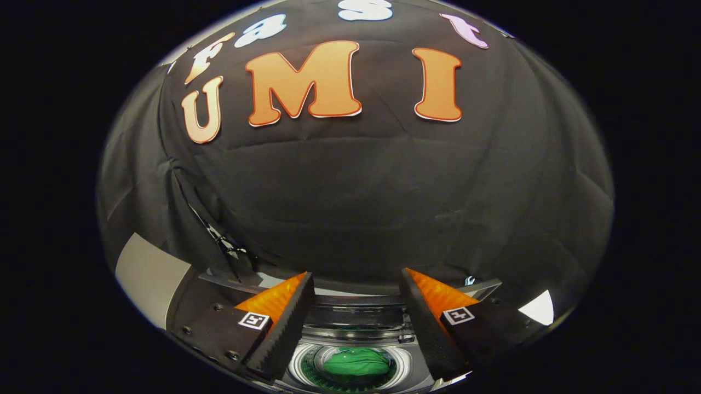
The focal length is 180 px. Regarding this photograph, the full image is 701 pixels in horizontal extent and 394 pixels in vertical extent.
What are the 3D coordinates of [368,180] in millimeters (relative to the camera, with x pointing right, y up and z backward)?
(48, 93, -611)

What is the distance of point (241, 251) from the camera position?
3.236ft

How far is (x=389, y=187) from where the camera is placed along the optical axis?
61.9 centimetres

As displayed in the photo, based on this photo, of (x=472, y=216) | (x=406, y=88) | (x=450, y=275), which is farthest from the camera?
(x=450, y=275)

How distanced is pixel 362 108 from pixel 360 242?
2.032 feet

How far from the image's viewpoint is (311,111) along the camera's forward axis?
0.475 meters

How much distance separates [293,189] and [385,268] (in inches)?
25.93

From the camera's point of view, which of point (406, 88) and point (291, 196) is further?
point (291, 196)

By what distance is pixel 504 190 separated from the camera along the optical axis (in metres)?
0.548

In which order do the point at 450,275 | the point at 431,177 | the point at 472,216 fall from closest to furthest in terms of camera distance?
the point at 431,177 → the point at 472,216 → the point at 450,275

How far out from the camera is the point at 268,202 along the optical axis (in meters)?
0.708

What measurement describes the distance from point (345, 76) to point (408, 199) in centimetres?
52.8

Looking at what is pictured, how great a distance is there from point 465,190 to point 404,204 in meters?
0.255

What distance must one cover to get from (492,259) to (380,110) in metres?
1.007

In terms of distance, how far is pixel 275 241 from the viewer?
863 mm

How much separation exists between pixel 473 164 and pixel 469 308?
2.060ft

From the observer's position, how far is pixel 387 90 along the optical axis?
42.2 cm

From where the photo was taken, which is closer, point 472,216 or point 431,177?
point 431,177

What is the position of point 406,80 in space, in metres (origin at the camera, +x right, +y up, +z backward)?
(0.153, 0.422, -0.393)

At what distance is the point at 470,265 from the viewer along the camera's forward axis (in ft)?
2.719

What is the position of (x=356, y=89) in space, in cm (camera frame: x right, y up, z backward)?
(0.5, 39.0, -42.7)

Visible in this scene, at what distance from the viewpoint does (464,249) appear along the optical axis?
780mm

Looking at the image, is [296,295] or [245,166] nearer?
[296,295]
